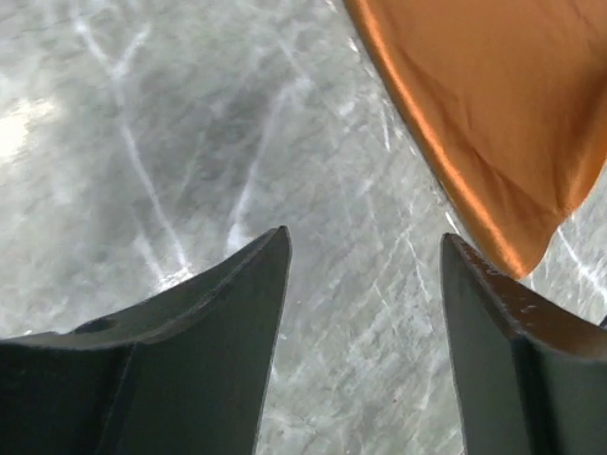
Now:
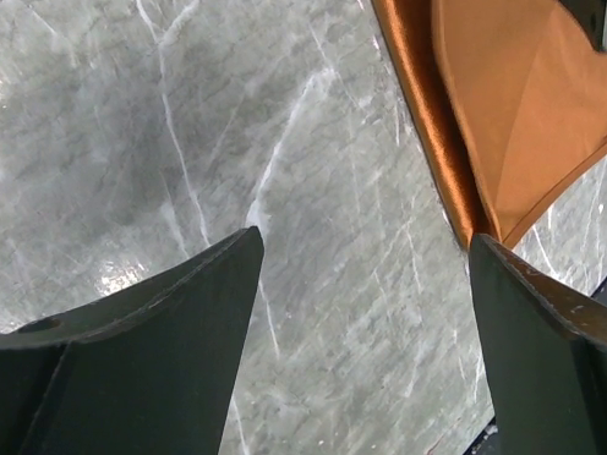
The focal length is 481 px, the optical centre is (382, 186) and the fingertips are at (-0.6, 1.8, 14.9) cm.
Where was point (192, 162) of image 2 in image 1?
[162, 192]
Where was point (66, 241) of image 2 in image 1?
[40, 284]
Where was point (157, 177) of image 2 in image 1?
[126, 212]
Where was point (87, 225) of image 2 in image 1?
[59, 266]
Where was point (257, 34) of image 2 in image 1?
[219, 52]
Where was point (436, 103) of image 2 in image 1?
[427, 101]
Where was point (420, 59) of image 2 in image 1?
[404, 57]
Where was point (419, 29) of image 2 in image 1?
[399, 25]
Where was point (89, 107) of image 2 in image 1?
[47, 148]
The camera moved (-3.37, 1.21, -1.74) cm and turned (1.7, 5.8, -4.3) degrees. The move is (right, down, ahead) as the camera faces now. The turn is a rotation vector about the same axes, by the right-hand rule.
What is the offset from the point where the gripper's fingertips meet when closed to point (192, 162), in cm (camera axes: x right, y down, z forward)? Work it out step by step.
Same point in image 1: (162, 192)
Lens distortion: small
With the camera's turn undone = (162, 192) rotated by (-1.7, -5.8, 4.3) degrees = (100, 188)
Parallax in x = 100 − 192 = -92 px
Pixels from centre = 100 − 382 = -282 px
Depth = (focal length × move right − pixels from centre × move ahead) ÷ parallax = (481 × (-3.37) − (-282) × (-1.74)) ÷ (-92) = (-1620.97 − 490.68) ÷ (-92) = -2111.65 ÷ (-92) = 23.0 cm
Right of the camera = (x − centre x) × depth ÷ focal length = (192 − 382) × 23.0 ÷ 481 = -9.1 cm
Down from the camera = (y − centre y) × depth ÷ focal length = (162 − 186) × 23.0 ÷ 481 = -1.1 cm
From the fingertips = (right, down, depth) − fingertips = (-9.1, -1.1, 23.0) − (-0.6, 1.8, 14.9) = (-8.5, -2.9, 8.1) cm
Is that point where the fingertips would close? no
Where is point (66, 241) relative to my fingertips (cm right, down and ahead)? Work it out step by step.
Same point in image 1: (40, 284)
Lens distortion: small
With the camera's turn undone = (40, 284) rotated by (-1.7, -5.8, 4.3) degrees = (-50, 278)
Parallax in x = -50 − 66 = -116 px
Pixels from centre = -50 − 382 = -432 px
Depth = (focal length × move right − pixels from centre × move ahead) ÷ parallax = (481 × (-3.37) − (-432) × (-1.74)) ÷ (-116) = (-1620.97 − 751.68) ÷ (-116) = -2372.65 ÷ (-116) = 20.5 cm
Right of the camera ≈ -13.7 cm
Down from the camera ≈ 2.4 cm
From the fingertips = (right, down, depth) − fingertips = (-13.7, 2.4, 20.5) − (-0.6, 1.8, 14.9) = (-13.1, 0.6, 5.6) cm
Is that point where the fingertips would close? no
